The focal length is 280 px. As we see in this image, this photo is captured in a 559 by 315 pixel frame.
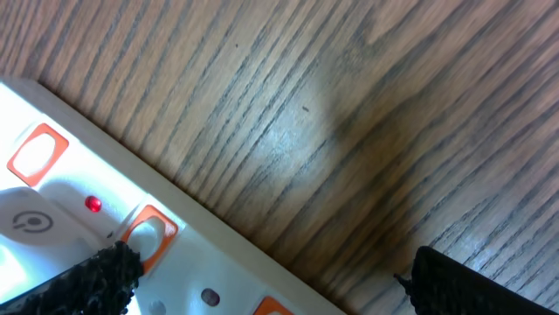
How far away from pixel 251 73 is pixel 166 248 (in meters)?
0.07

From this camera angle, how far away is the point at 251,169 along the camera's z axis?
0.12 metres

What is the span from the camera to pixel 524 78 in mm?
93

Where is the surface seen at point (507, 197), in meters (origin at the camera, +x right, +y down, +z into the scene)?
(0.081, 0.014, 0.098)

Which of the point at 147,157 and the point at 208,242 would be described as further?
the point at 147,157

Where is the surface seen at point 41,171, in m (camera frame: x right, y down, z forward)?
(-0.089, 0.006, 0.106)

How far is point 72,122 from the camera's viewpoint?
4.65 inches

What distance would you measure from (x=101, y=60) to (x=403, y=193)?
0.14m

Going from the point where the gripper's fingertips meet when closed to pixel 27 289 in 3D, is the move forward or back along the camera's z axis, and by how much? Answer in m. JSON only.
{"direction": "back", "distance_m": 0.020}

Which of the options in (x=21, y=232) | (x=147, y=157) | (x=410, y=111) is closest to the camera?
(x=21, y=232)

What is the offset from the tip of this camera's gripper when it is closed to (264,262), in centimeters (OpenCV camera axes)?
(-0.5, 0.6, 1.6)

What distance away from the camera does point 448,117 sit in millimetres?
99

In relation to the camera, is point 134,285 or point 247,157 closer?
point 134,285

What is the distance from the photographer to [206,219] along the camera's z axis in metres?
0.11

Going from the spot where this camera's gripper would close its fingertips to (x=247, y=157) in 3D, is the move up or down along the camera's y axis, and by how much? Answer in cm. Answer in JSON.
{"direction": "up", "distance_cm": 3.5}

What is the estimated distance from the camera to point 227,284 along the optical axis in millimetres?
99

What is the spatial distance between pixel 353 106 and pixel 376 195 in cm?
3.5

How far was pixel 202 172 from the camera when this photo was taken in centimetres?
12.1

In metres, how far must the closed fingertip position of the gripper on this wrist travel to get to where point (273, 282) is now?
0.01

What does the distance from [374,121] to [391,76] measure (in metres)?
0.02

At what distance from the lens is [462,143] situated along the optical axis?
99 mm

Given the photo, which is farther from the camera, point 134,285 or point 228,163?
point 228,163

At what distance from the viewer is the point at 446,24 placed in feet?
0.31

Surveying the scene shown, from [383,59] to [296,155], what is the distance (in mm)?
47

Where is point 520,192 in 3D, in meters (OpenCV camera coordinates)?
(0.084, 0.012, 0.097)

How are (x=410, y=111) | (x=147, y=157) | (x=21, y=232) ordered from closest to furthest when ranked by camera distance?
1. (x=21, y=232)
2. (x=410, y=111)
3. (x=147, y=157)

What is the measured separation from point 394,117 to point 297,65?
41 millimetres
